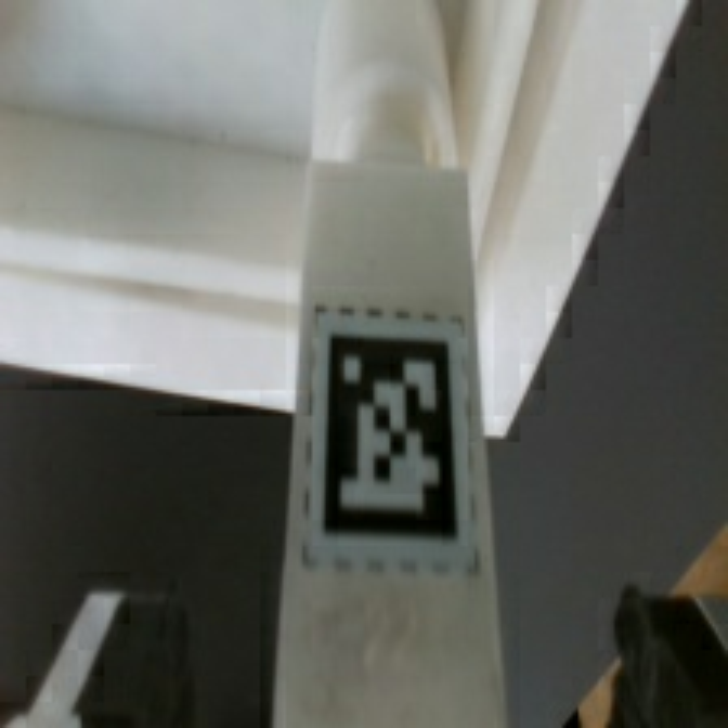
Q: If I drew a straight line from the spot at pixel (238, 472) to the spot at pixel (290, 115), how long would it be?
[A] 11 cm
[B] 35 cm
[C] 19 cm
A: [A]
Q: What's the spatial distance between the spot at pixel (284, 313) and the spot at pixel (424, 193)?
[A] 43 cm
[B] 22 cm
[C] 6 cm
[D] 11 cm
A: [C]
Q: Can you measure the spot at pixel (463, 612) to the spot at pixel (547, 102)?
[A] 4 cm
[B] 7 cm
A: [B]
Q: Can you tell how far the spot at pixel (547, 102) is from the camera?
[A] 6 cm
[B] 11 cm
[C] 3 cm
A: [B]
